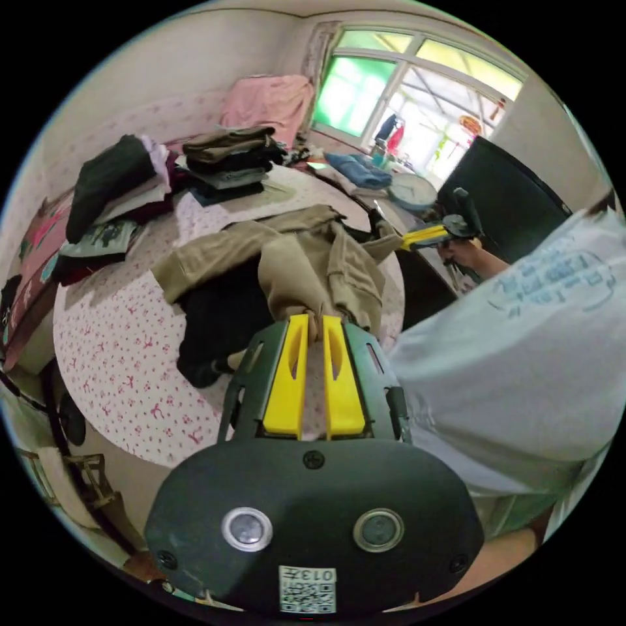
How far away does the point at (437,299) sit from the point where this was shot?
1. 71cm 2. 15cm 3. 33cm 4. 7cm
1. 71cm
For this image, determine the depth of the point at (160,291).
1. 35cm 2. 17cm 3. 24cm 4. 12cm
1. 35cm
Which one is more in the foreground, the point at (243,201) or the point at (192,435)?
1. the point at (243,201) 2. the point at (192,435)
2. the point at (192,435)
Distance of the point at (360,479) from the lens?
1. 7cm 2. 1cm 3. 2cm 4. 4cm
4. 4cm
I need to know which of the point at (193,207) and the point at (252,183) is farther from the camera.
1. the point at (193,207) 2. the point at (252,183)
2. the point at (252,183)
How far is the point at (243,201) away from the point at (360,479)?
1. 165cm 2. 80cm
2. 80cm
